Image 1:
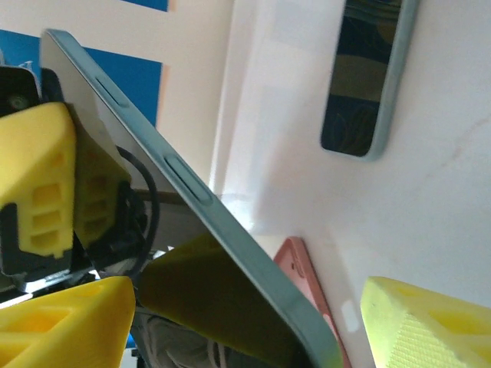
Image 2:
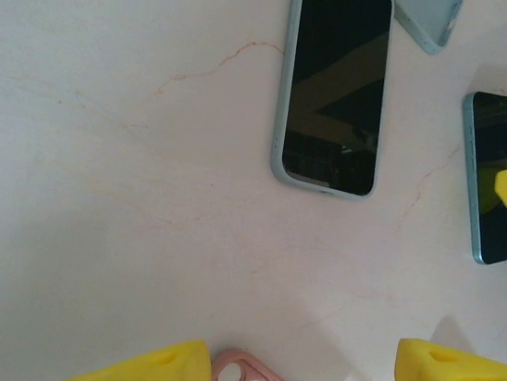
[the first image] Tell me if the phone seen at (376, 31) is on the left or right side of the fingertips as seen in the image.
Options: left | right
right
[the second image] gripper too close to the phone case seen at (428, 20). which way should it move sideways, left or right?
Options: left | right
left
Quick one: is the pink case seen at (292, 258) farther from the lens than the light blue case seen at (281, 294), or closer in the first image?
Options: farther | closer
farther
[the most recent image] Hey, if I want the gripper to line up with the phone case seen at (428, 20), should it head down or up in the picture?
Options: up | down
up
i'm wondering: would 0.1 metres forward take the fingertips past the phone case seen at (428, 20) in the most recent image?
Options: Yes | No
No
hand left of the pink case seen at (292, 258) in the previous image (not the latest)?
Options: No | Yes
Yes
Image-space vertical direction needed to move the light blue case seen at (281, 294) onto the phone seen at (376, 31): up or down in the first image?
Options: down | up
up
